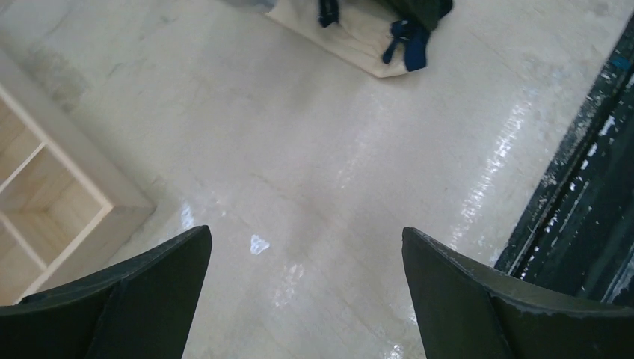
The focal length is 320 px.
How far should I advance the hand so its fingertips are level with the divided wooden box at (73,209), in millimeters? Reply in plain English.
Ignoring sideways offset, the divided wooden box at (73,209) is ahead of the fingertips along the gripper's axis by 99 mm.

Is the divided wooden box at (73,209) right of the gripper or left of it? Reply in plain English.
Compared with the jaws, the divided wooden box at (73,209) is off to the left.

